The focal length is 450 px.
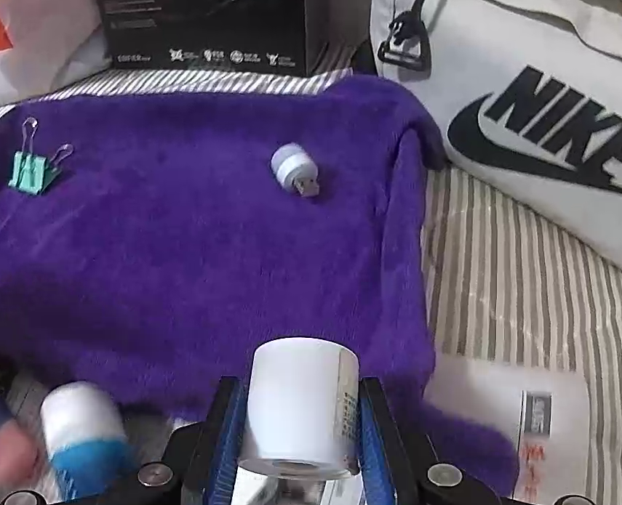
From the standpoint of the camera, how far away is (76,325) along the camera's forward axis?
0.214m

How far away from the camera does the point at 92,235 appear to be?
10.03 inches

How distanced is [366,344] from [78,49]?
1.337 ft

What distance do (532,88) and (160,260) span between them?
227 millimetres

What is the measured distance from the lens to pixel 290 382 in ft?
0.331

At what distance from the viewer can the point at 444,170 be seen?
29.3 centimetres

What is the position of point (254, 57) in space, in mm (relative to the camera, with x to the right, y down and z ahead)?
(-49, -176, 374)

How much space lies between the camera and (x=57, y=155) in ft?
1.022

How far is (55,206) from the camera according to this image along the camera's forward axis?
0.899ft

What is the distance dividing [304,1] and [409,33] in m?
0.124

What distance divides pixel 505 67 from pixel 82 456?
0.908 ft

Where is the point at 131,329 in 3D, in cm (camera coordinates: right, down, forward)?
(-9.1, 3.8, 21.2)

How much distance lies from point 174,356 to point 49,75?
35.7 centimetres

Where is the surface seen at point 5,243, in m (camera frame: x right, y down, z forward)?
(-0.207, -0.009, 0.253)

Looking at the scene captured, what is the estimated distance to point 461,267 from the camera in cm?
23.9

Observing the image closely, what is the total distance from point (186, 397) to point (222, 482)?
9.1cm

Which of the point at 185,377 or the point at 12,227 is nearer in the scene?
the point at 185,377

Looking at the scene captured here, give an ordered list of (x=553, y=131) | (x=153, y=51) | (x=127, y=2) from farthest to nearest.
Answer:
(x=153, y=51) > (x=127, y=2) > (x=553, y=131)

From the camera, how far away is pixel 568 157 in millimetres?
216

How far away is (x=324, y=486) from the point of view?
0.546ft

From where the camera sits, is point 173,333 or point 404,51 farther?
point 404,51

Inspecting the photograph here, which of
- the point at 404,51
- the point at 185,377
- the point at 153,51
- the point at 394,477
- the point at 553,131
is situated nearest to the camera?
the point at 394,477

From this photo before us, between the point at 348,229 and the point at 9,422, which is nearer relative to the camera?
the point at 9,422
